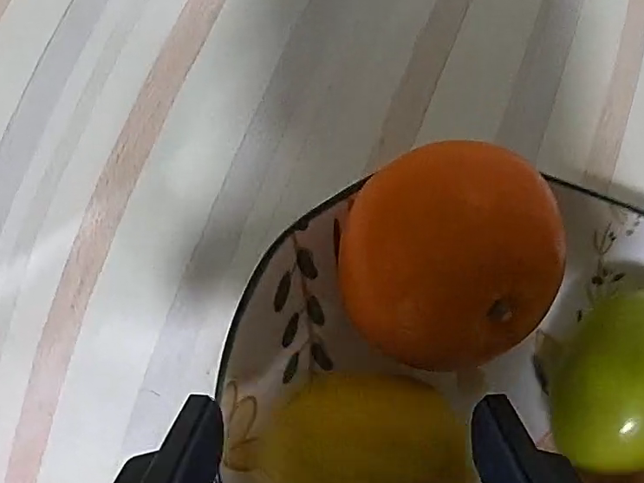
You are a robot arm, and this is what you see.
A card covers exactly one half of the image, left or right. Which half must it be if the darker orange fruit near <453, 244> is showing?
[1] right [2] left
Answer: [2]
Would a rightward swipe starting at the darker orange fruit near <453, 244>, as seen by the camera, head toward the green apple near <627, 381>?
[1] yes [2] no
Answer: [1]
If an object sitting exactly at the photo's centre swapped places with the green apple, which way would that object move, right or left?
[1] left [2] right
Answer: [2]
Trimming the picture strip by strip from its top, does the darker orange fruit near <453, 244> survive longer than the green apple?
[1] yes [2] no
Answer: [2]
